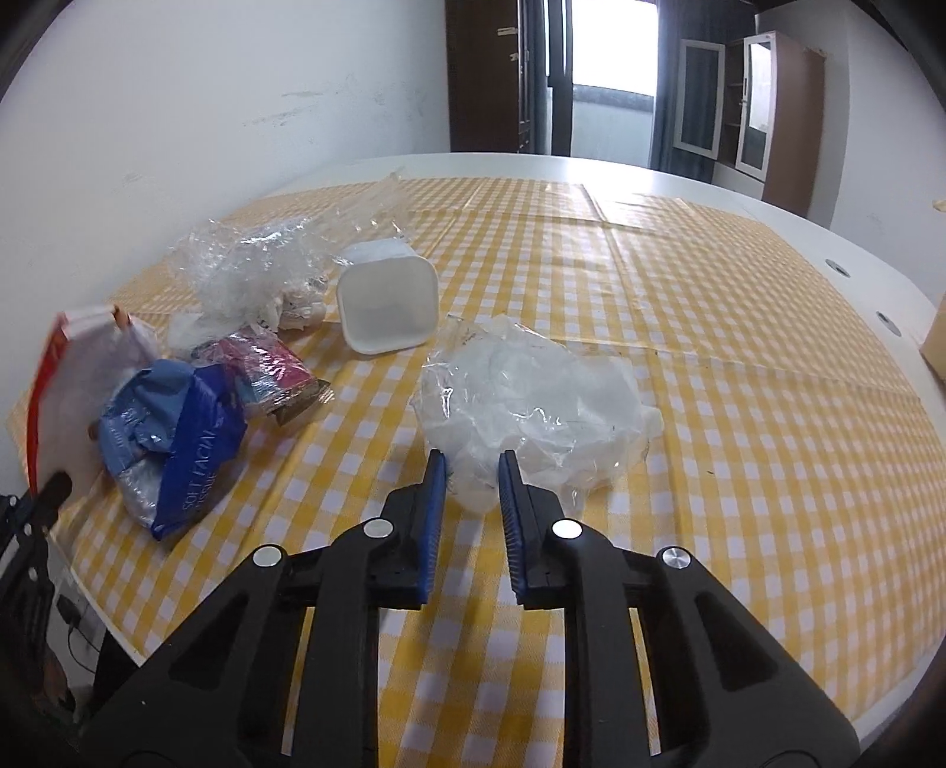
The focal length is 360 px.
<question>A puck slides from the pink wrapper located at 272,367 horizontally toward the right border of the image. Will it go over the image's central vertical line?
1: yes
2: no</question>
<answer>1</answer>
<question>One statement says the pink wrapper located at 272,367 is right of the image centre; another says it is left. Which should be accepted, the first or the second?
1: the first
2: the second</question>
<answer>2</answer>
